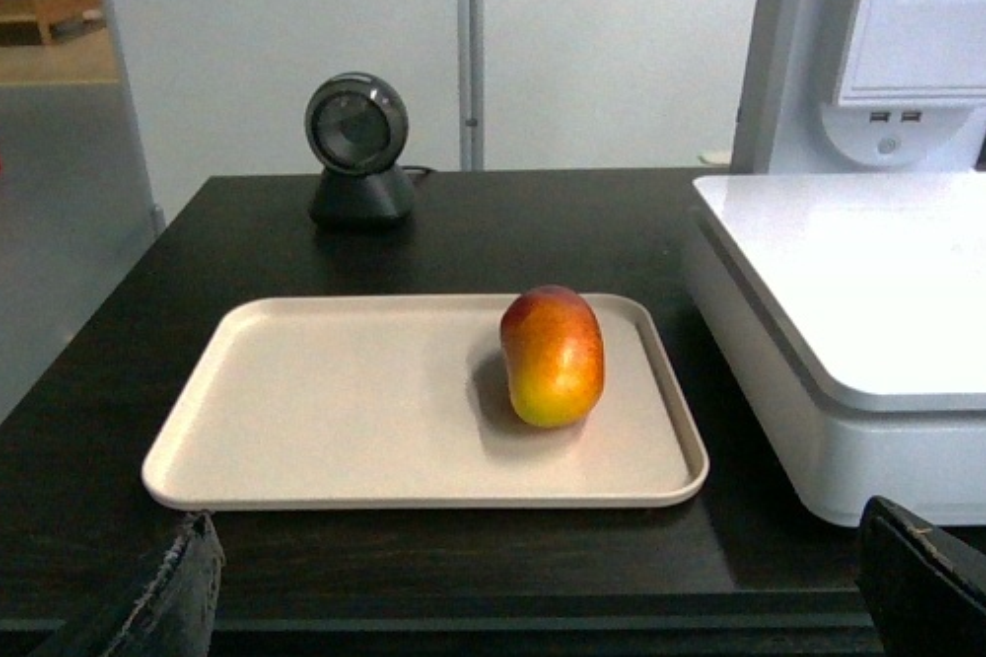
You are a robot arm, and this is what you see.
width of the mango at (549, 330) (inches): 2.1
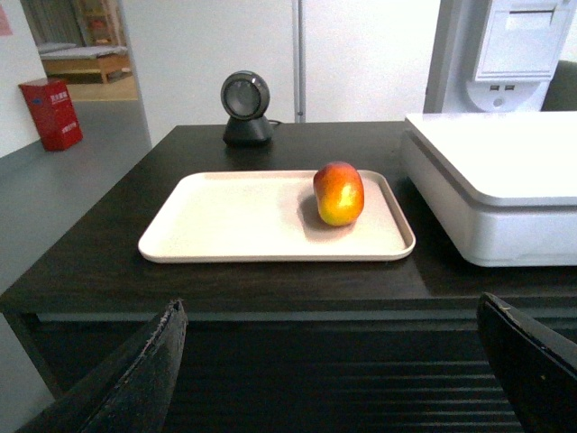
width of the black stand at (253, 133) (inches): 1.9
